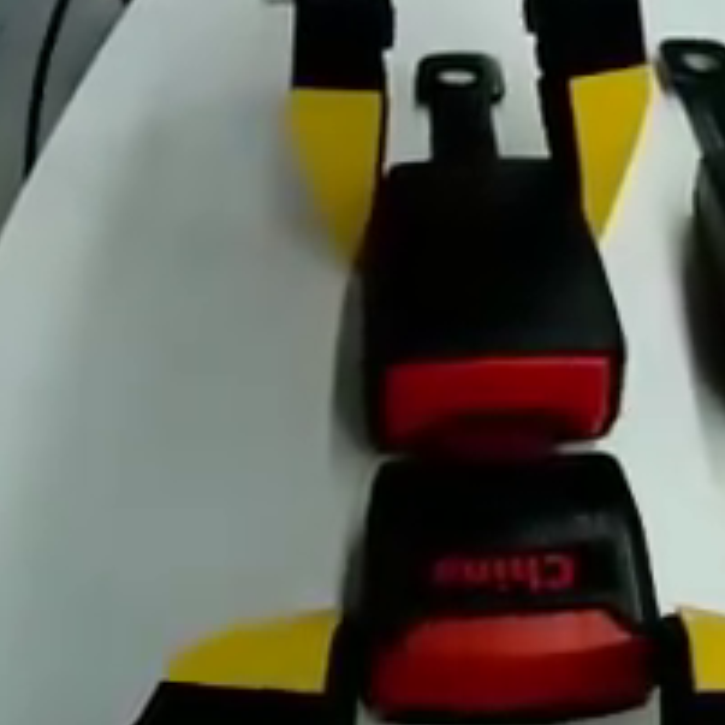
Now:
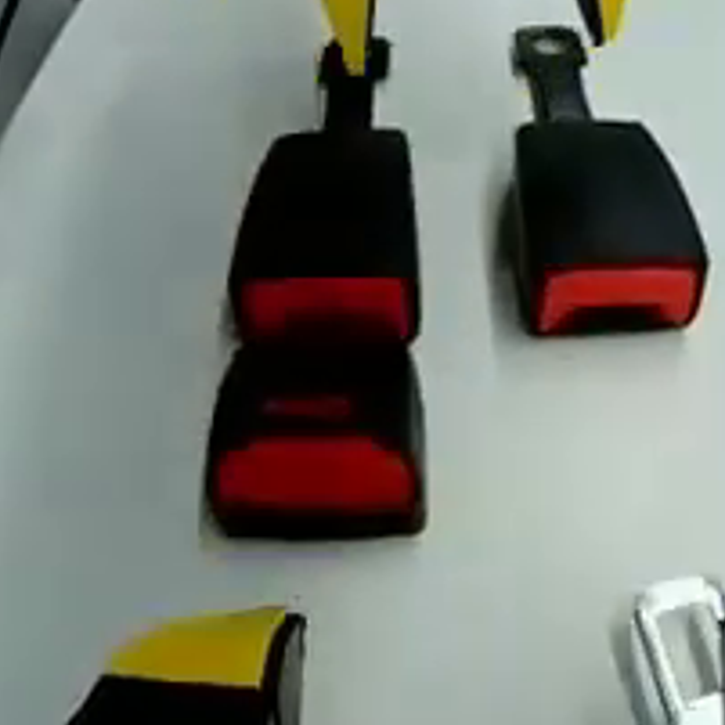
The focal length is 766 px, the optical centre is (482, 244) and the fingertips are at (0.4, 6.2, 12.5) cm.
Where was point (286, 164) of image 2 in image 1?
[405, 208]
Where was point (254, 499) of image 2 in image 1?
[456, 699]
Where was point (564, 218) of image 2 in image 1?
out of view
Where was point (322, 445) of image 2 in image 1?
[542, 625]
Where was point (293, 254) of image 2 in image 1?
[436, 327]
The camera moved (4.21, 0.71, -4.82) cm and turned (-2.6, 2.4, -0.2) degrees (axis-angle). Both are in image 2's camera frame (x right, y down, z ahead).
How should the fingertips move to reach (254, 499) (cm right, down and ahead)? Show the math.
Match in image 1: (456, 699)
Lens distortion: too large to triangulate
Depth by eye ~ 16.8 cm
Right of the camera ~ -5.4 cm
Down from the camera ~ 6.0 cm
Offset = (right, down, depth) - fingertips = (-5.4, 6.0, 16.8) - (0.4, 6.2, 12.5) = (-5.8, -0.2, 4.3) cm
Between the fingers? no
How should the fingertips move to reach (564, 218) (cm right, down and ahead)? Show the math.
Match in image 1: out of view, so can't triangulate
Depth by eye ~ 21.9 cm
Right of the camera = (x - centre x) * depth / focal length = (564 - 482) * 21.9 / 766 = 2.3 cm
Down from the camera = (y - centre y) * depth / focal length = (218 - 244) * 21.9 / 766 = -0.7 cm
Offset = (right, down, depth) - fingertips = (2.3, -0.7, 21.9) - (0.4, 6.2, 12.5) = (1.9, -6.9, 9.4) cm
Between the fingers? no
